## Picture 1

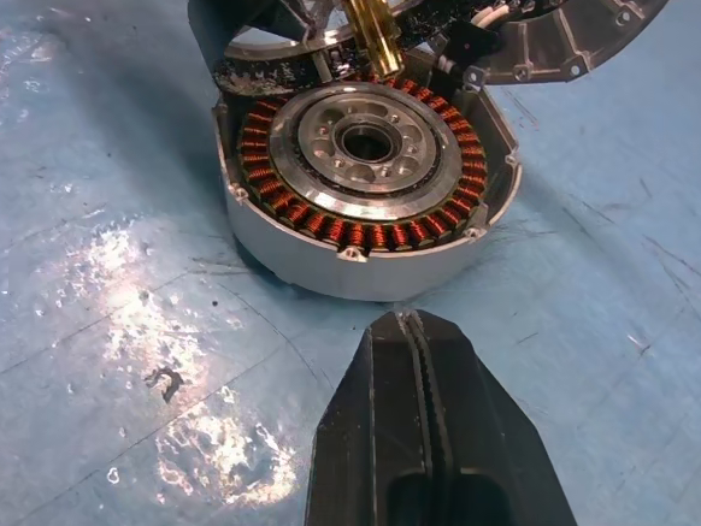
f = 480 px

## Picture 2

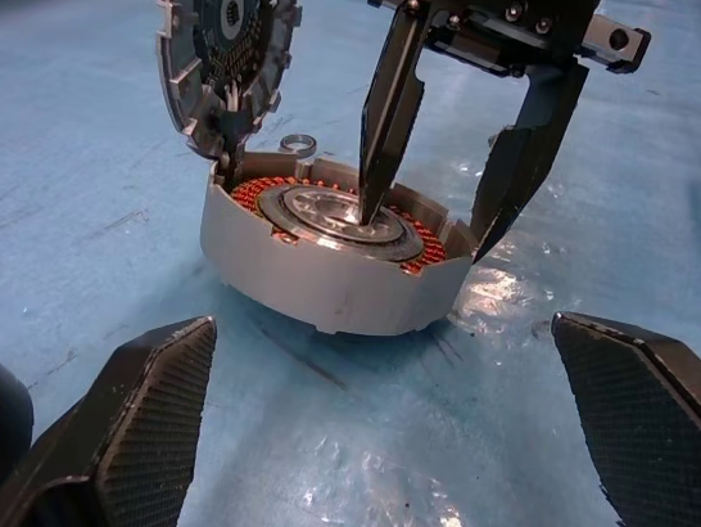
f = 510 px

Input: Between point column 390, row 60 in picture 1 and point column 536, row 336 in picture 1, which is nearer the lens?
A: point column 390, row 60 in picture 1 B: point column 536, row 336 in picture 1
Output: A: point column 390, row 60 in picture 1
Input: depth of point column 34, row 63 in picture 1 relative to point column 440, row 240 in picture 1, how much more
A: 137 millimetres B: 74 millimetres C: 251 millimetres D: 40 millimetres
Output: D: 40 millimetres
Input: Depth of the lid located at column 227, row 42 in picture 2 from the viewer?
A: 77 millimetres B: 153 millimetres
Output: B: 153 millimetres
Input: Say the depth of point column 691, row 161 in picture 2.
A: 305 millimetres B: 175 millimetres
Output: A: 305 millimetres
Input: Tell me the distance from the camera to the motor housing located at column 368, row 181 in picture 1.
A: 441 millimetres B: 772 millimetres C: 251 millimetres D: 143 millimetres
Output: D: 143 millimetres
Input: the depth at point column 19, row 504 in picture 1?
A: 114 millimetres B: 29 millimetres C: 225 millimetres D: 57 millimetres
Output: A: 114 millimetres
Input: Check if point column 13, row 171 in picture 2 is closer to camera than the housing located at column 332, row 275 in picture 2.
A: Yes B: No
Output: B: No
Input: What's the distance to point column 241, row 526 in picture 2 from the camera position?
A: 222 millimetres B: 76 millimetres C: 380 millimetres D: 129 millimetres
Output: D: 129 millimetres
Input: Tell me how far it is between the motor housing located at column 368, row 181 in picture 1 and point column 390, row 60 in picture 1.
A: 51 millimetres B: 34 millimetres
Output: B: 34 millimetres
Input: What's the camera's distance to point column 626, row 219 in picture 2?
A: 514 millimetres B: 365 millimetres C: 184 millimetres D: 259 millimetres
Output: D: 259 millimetres
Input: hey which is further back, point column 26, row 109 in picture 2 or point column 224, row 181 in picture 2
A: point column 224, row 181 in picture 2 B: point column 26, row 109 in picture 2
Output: B: point column 26, row 109 in picture 2
